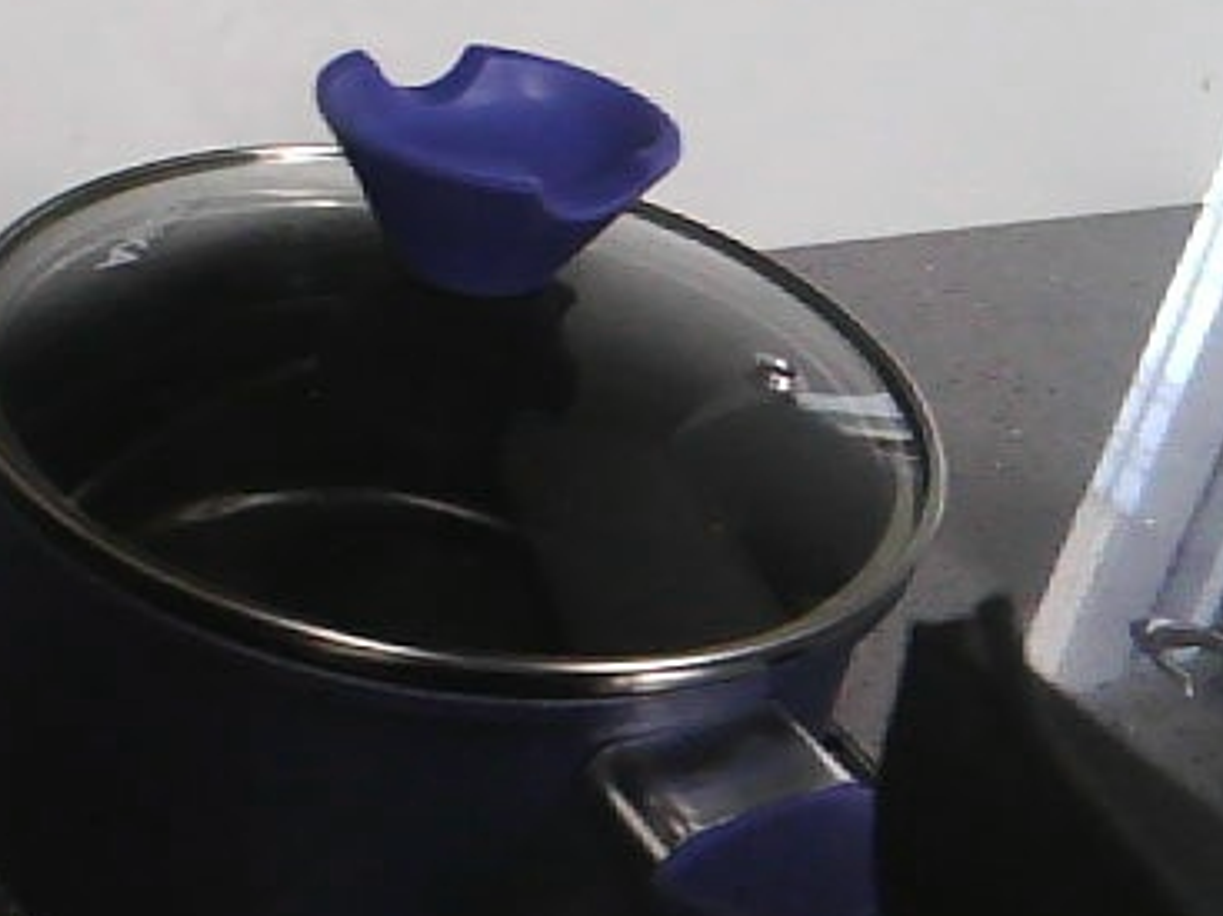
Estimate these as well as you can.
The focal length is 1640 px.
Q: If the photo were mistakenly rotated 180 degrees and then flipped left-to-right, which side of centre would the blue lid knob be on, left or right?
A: left
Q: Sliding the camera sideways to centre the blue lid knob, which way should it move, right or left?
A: left
